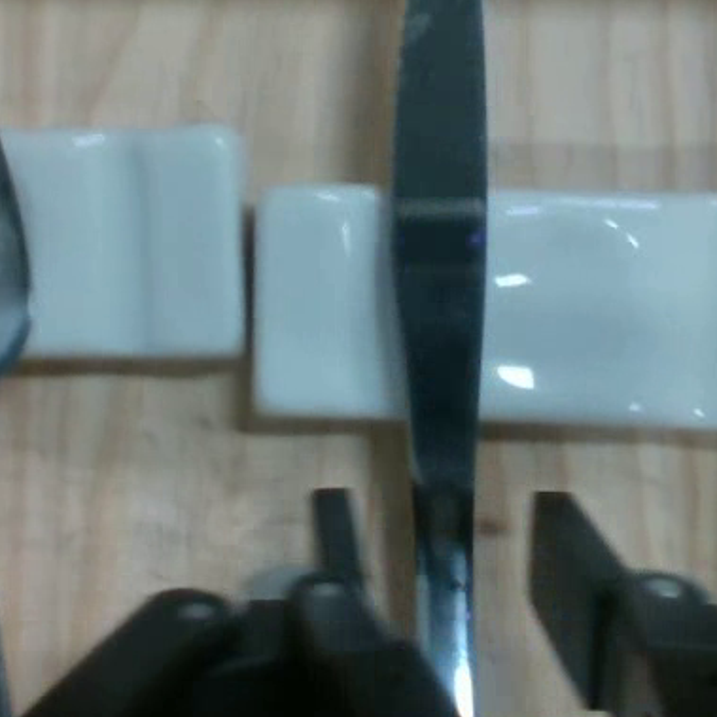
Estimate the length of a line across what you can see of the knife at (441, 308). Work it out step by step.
Real size ≈ 1.6 cm
Endpoints: (398, 308), (485, 308)
Size in the image = 485 - 398 = 87 px
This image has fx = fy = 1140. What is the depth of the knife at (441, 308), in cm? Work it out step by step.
Depth = focal length × real size / size in the image = 1140 × 1.6 / 87 = 21.0 cm
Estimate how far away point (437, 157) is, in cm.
22.0
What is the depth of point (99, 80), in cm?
24.3
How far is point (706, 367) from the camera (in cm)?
21.9
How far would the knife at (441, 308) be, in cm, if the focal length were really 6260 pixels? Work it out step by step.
Depth = focal length × real size / size in the image = 6260 × 1.6 / 87 = 115.1 cm
